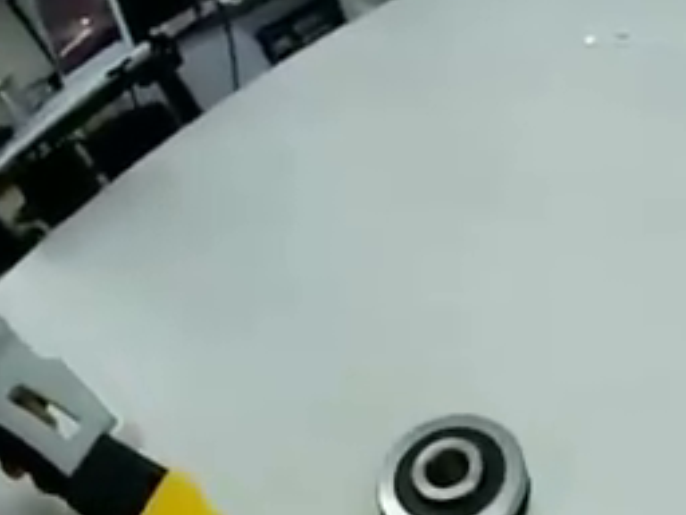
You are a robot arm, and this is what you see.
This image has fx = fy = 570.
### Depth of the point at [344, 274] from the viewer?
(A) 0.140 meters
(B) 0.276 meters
(B) 0.276 meters

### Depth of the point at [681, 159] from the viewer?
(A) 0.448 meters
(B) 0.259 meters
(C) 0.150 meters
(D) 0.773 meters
(B) 0.259 meters

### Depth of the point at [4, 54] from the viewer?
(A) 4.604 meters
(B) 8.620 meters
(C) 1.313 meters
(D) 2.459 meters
(A) 4.604 meters

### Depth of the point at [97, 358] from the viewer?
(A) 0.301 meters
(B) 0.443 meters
(A) 0.301 meters

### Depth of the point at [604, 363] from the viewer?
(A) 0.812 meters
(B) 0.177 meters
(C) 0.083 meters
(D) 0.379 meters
(B) 0.177 meters

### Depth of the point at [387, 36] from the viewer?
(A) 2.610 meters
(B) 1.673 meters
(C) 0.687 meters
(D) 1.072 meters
(C) 0.687 meters

